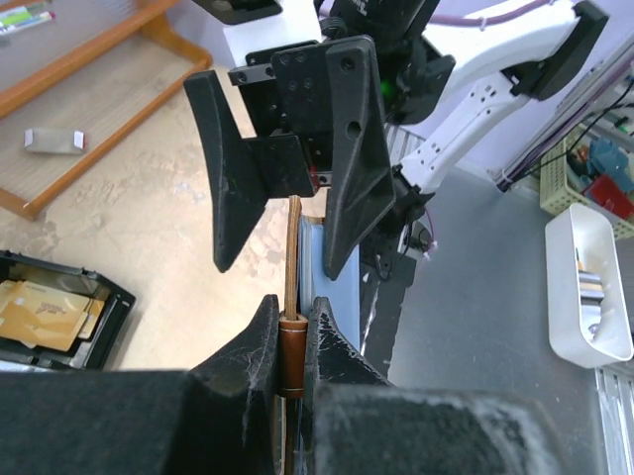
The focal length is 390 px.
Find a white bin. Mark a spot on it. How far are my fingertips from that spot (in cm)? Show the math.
Where the fingertips would meet: at (300, 305), depth: about 14.8 cm
White bin: at (581, 230), depth: about 81.4 cm
Ahead = object depth - fingertip depth = 81.4 - 14.8 = 66.6 cm
Right of the fingertips: about 56.3 cm
Down from the fingertips: about -4.8 cm
Distance = sqrt(ahead^2 + right^2 + down^2) = sqrt(66.6^2 + 56.3^2 + (-4.8)^2) = 87.3 cm
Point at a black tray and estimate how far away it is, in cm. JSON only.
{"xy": [86, 353], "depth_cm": 46.3}
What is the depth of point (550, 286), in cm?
76.3
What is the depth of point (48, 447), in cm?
2.9
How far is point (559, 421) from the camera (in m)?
0.634
